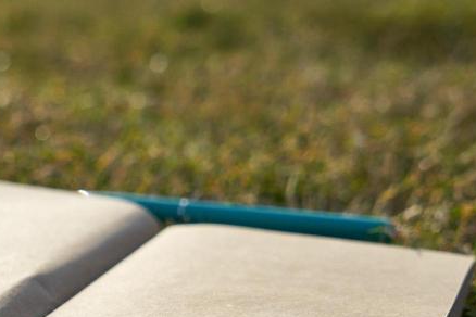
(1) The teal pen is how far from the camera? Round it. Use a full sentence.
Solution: Looking through the camera, the teal pen is about 24 inches away.
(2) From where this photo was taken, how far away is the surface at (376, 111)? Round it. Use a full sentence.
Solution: Seen from the camera, the surface at (376, 111) lies at a depth of 33 inches.
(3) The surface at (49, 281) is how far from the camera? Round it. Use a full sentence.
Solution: Seen from the camera, the surface at (49, 281) lies at a depth of 21 inches.
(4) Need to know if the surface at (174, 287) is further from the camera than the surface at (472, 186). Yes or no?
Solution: no
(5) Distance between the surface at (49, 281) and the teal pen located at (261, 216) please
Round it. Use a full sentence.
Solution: The distance separating the surface at (49, 281) and the teal pen located at (261, 216) is roughly 5 inches.
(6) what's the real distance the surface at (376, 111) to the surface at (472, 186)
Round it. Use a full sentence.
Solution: The vector from the surface at (376, 111) to the surface at (472, 186) has a length of 6 inches.
